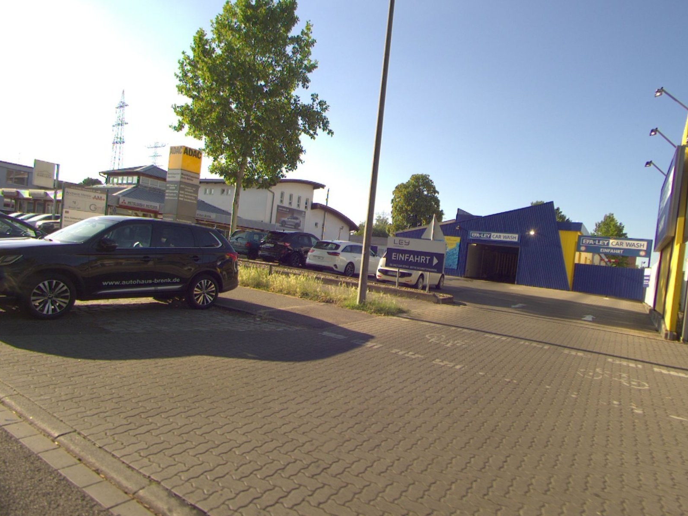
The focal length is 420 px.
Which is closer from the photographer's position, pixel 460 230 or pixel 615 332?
pixel 615 332

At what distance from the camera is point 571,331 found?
9904mm

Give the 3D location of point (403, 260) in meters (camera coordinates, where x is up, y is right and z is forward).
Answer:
(-0.09, 2.01, 14.12)

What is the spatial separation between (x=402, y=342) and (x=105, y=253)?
5128 millimetres

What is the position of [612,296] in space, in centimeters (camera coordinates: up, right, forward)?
(-219, 1602, 2461)

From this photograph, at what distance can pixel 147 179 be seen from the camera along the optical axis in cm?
4237

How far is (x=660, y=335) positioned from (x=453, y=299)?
218 inches

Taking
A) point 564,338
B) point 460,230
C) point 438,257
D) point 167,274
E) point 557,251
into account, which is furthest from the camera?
point 460,230

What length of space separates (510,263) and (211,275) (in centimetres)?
2891

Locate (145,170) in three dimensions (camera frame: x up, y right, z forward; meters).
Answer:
(8.26, -19.51, 42.93)

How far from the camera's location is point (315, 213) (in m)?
55.0

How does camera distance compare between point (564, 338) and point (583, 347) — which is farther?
point (564, 338)

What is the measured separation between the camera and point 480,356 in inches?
262

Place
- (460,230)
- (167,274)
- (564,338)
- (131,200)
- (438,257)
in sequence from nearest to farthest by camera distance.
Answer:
(167,274)
(564,338)
(438,257)
(460,230)
(131,200)

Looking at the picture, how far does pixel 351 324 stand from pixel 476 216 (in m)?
23.4

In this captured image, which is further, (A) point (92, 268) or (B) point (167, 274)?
(B) point (167, 274)

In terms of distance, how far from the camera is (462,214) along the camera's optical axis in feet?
102

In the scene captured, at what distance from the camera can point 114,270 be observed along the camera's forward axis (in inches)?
281

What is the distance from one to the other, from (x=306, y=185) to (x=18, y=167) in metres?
38.1

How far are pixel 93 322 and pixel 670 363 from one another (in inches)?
385

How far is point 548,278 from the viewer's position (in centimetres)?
2648

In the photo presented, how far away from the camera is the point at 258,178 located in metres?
25.1

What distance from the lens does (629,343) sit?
8974 mm
